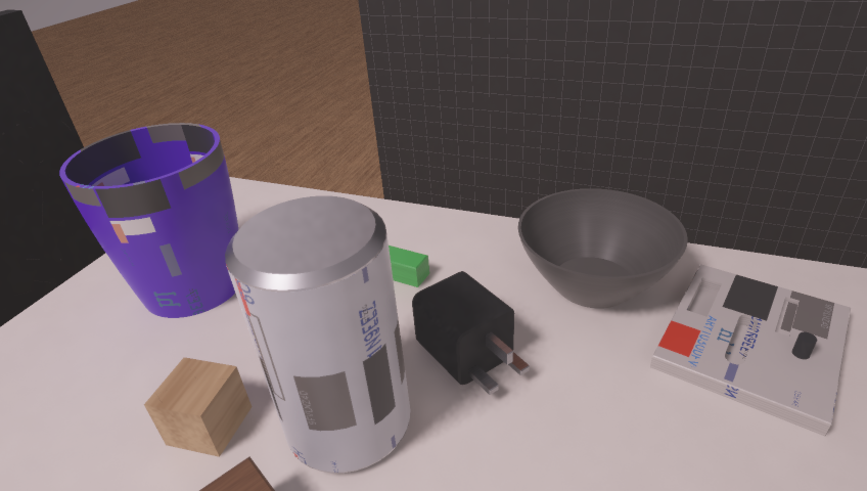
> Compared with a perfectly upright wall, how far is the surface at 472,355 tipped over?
0°.
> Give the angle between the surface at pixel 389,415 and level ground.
90°.
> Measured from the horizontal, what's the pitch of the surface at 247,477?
0°.
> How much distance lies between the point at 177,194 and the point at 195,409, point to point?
5in.
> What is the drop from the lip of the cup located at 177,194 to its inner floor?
4in.
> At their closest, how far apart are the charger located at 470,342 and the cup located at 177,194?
5in.
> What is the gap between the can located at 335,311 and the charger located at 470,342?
1in.
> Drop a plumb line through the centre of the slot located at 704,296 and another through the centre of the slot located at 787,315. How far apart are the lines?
2in.
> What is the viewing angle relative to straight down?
55°.
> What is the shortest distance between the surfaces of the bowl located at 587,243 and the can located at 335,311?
4in.
